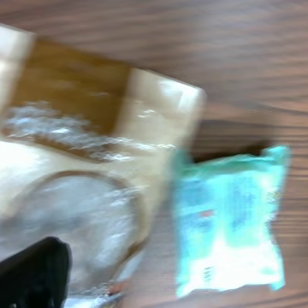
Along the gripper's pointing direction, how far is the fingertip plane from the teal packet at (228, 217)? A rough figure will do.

7 cm

